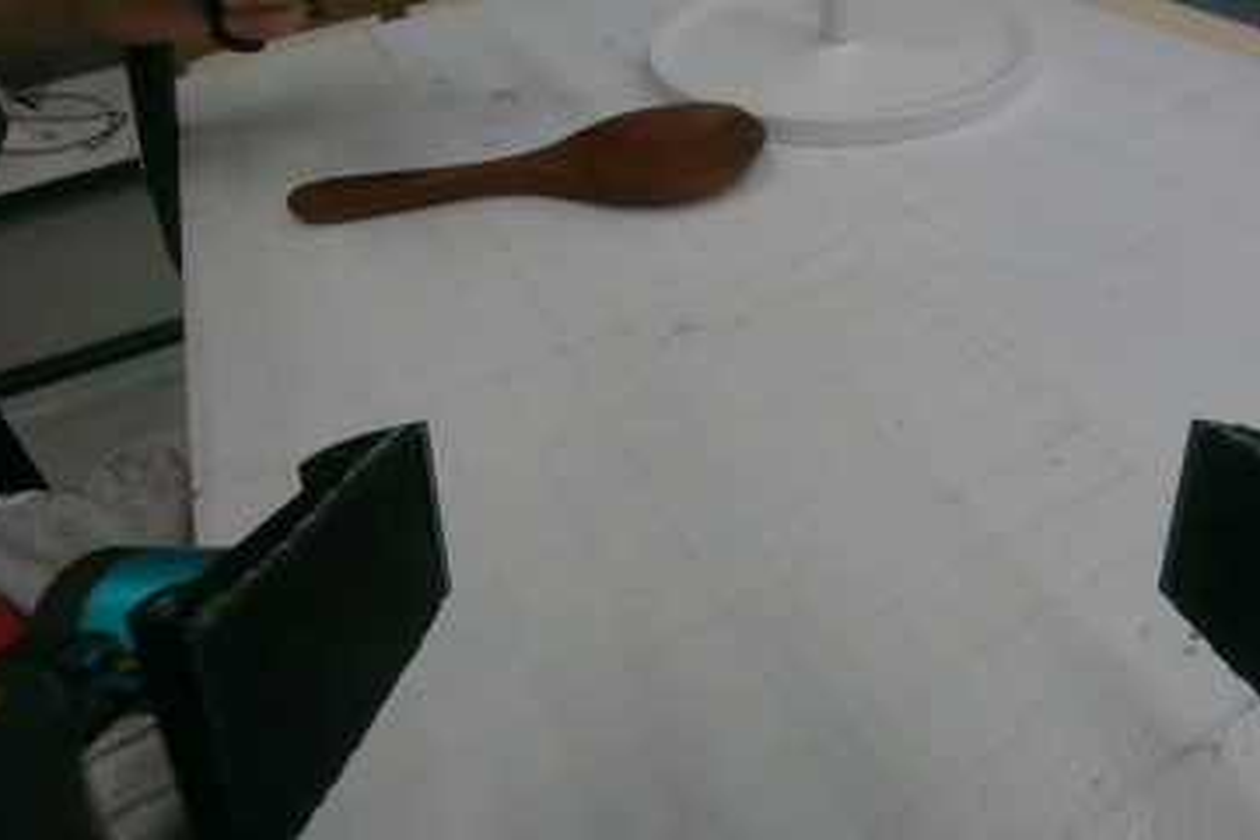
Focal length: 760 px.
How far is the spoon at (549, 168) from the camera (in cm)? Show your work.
Actual size ≈ 21.6 cm
Edges: (288, 201), (764, 142)
Apparent size = √((764 − 288)² + (201 − 142)²) = 480 px
Depth = focal length × actual size ÷ apparent size = 760 × 21.6 ÷ 480 = 34.2 cm
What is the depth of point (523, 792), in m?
0.164
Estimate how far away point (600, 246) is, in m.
0.310
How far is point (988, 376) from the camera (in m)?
0.240
